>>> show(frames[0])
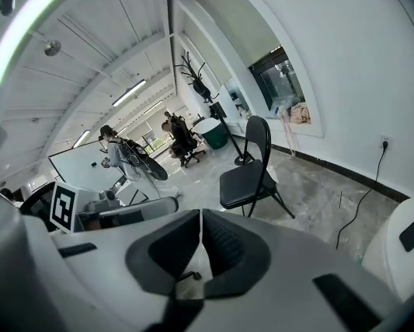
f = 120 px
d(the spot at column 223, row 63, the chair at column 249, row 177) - 1.77 m
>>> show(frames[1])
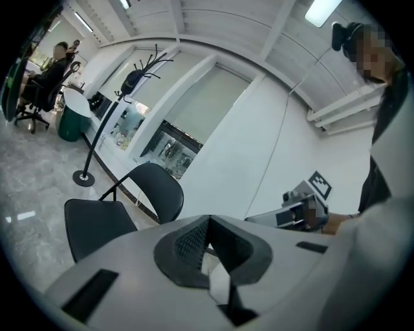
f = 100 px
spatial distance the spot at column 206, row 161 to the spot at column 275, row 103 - 1.35 m
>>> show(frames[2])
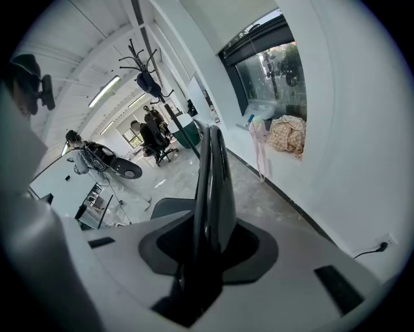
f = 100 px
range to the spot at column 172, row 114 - 0.94 m
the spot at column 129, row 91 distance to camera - 3.16 m
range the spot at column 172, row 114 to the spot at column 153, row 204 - 1.40 m
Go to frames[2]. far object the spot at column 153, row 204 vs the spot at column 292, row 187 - The spot at column 153, row 204
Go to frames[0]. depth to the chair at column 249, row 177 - 0.90 m
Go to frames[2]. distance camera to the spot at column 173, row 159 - 2.31 m
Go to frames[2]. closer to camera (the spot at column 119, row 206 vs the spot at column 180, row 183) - The spot at column 180, row 183
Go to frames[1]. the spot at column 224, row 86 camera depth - 1.31 m
